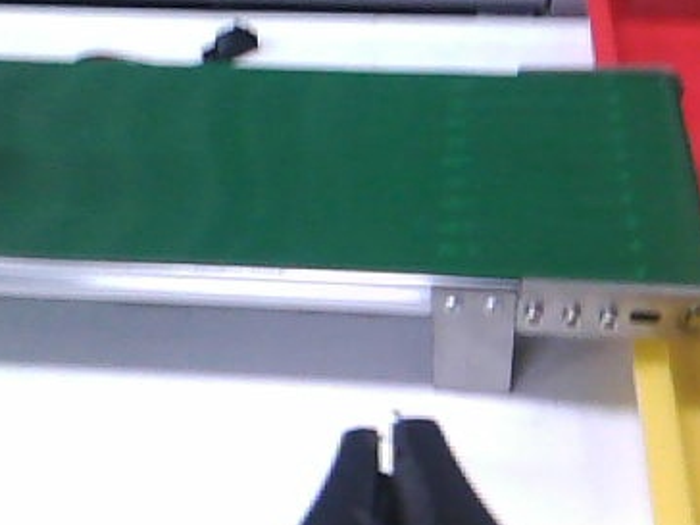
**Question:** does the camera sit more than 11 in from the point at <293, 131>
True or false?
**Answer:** True.

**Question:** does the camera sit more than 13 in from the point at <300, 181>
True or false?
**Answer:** True.

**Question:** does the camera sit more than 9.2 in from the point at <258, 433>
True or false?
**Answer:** True.

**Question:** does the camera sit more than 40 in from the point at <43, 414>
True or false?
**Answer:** False.

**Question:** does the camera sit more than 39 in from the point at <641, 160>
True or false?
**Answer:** False.

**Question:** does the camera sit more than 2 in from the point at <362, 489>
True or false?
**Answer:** True.

